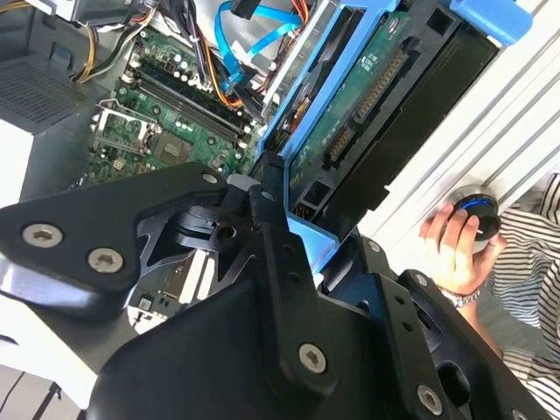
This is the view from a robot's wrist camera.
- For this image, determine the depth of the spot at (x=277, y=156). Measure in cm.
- Approximately 16 centimetres.
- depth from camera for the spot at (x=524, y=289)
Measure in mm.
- 769 millimetres, roughly.
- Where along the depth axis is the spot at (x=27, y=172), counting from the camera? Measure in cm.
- Depth: 32 centimetres.
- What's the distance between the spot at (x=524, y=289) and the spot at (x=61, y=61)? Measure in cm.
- They're about 95 centimetres apart.
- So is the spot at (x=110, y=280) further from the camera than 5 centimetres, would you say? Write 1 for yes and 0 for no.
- 1
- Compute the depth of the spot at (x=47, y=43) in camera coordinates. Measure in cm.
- It's about 39 centimetres away.
